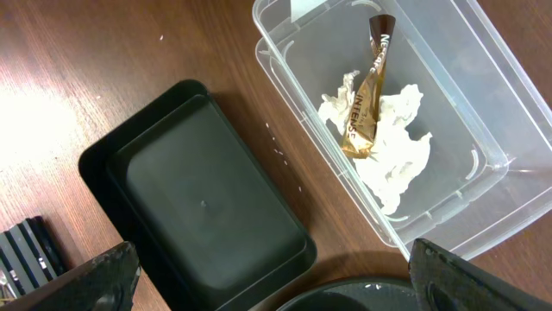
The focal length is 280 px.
(1) What distance separates point (222,123) from the camera?
Solution: 370 millimetres
(2) Camera-to-point (519,41) range?
Solution: 362 millimetres
(3) Between point (376,223) and point (163,272), what's the distance?
Solution: 283 millimetres
(4) Tell me the distance between the camera and point (376,223).
Solution: 363 millimetres
